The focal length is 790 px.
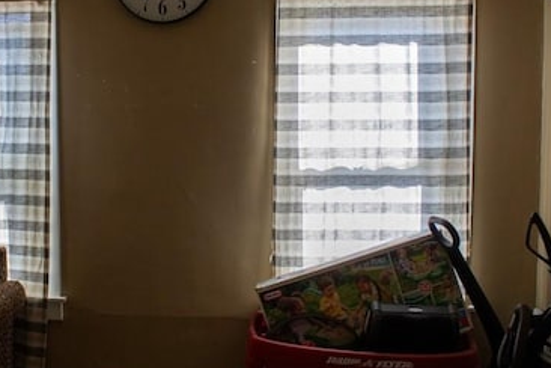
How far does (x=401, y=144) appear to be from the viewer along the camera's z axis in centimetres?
358

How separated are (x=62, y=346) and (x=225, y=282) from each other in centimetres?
85

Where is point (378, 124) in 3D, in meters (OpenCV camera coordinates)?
(0.45, -0.26, 3.57)

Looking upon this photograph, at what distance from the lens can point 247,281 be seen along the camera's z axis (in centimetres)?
368

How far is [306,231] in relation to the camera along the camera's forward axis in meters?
3.62

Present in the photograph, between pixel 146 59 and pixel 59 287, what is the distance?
1160mm

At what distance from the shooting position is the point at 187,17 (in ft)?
11.7

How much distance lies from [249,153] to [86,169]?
0.77 meters

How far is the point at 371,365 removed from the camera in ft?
10.2

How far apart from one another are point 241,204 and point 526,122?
51.4 inches

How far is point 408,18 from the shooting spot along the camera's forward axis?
139 inches

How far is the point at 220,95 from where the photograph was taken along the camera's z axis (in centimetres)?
361

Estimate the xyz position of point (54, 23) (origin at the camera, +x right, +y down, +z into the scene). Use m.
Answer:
(-1.02, -0.75, 3.61)

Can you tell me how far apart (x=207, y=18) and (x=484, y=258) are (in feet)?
5.39

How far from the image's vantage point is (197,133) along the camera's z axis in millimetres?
3628

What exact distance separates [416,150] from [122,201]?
1354mm

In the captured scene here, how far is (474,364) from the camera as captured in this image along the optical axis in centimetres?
319

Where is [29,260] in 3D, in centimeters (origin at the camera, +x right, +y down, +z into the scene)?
(-116, 36, 367)
